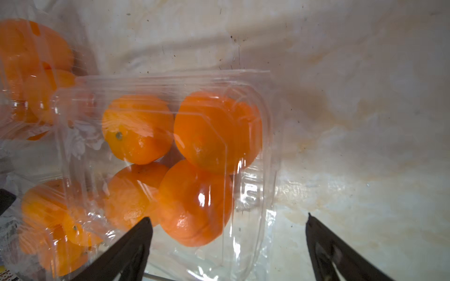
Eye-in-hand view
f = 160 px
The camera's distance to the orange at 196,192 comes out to 13.9 centimeters.
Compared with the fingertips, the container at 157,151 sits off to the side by 7.9 centimeters to the left.
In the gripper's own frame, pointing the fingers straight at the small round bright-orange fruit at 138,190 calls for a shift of 9.8 centimeters to the left and 3.7 centimeters down.
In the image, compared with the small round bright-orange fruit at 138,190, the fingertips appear lower.
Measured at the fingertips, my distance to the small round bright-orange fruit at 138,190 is 12.4 centimeters.
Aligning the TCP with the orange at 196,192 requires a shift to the left.
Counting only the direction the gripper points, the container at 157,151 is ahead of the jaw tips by 8.8 centimeters.
